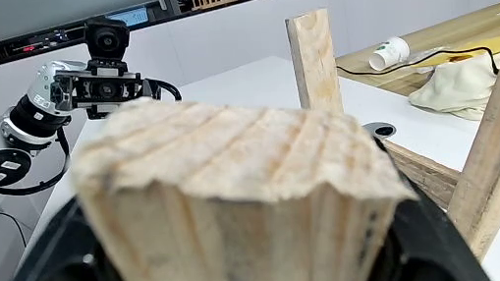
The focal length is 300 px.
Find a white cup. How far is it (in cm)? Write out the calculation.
Location: (391, 52)
Endpoints: (369, 63), (407, 44)
Size in the image = √((407 − 369)² + (63 − 44)²) = 42 px
Physical size ≈ 11.9 cm
Depth = focal length × physical size ÷ size in the image = 300 × 11.9 ÷ 42 = 85.0 cm
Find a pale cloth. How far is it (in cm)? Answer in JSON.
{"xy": [459, 88], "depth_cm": 46.7}
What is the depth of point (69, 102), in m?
0.354
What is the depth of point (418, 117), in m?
0.526
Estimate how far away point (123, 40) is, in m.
0.361
